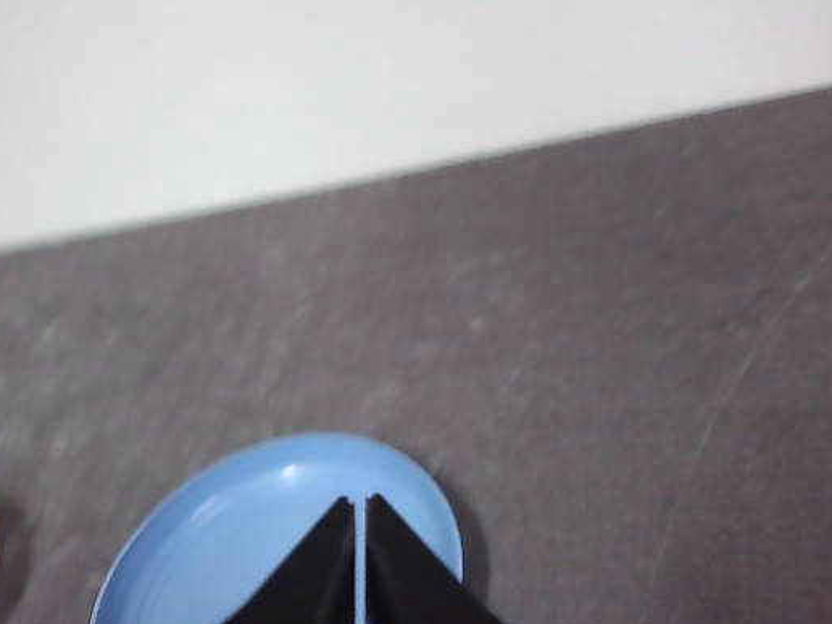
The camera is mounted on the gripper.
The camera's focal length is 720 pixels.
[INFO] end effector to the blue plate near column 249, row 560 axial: 237 mm
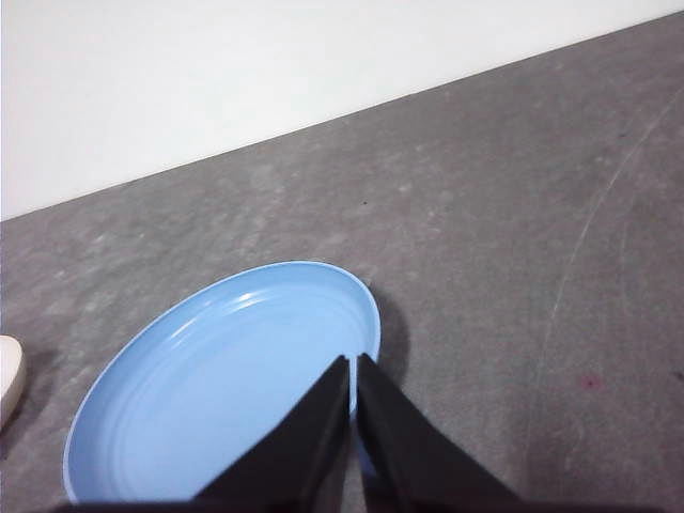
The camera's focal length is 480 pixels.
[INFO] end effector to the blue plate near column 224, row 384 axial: 155 mm
